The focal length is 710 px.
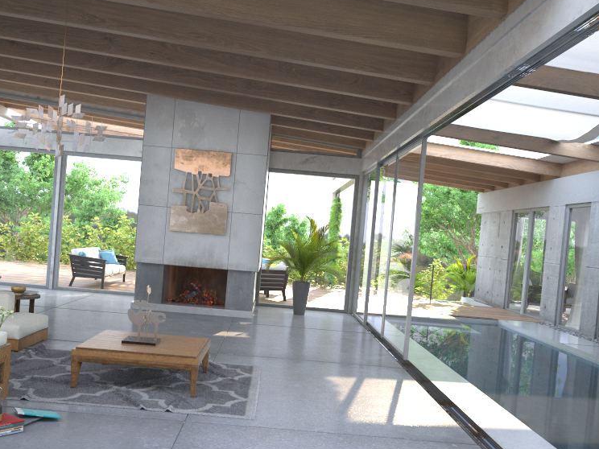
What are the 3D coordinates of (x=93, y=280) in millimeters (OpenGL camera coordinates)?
(-3997, -1085, -13708)

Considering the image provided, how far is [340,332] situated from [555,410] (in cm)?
435

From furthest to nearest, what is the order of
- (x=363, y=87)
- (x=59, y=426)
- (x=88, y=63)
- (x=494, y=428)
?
1. (x=88, y=63)
2. (x=363, y=87)
3. (x=494, y=428)
4. (x=59, y=426)

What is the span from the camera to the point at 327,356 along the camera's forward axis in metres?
8.50

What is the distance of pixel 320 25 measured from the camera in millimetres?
6428

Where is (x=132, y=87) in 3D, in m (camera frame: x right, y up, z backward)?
(-2.58, 2.11, -11.04)

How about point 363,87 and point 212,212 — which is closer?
point 363,87

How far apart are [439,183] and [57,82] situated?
1203 centimetres

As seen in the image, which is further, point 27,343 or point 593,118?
point 593,118

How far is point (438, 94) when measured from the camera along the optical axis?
7494 mm

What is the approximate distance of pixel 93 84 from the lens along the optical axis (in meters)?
11.0

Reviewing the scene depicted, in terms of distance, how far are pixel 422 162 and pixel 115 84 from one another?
16.7 ft

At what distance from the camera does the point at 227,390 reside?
618 centimetres

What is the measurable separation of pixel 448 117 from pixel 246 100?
448cm

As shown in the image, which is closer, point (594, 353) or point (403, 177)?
point (403, 177)

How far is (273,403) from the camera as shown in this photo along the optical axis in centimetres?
590

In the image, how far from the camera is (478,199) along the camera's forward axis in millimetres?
20996

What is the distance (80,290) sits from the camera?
13.7 meters

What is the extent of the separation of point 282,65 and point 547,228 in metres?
8.96

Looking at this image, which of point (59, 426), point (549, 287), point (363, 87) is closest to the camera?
point (59, 426)

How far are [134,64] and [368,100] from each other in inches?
128

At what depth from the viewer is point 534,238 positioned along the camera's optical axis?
1646cm

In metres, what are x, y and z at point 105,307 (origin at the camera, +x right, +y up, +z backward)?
(-3.14, -1.35, -11.41)
